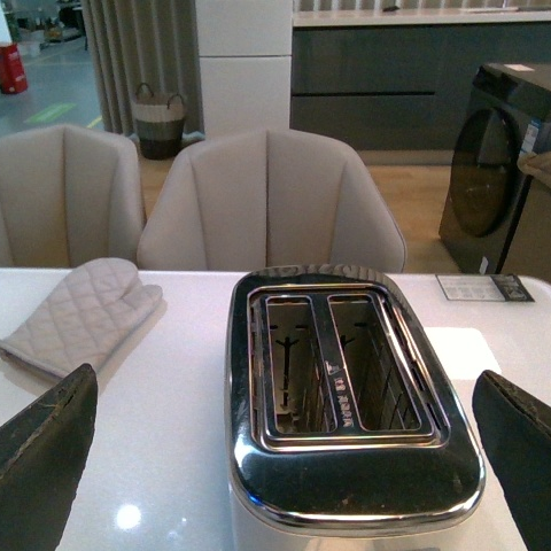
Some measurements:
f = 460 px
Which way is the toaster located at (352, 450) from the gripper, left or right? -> The toaster located at (352, 450)? right.
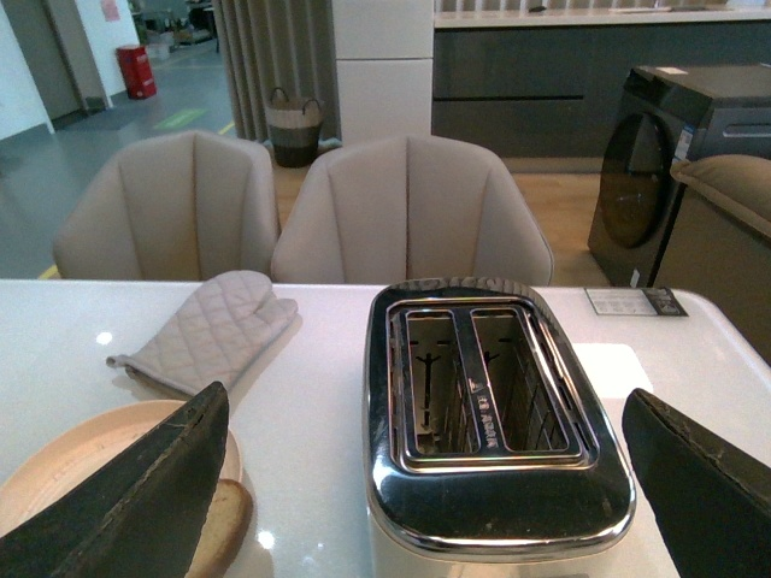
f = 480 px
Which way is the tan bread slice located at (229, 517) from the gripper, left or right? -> The tan bread slice located at (229, 517)? left.
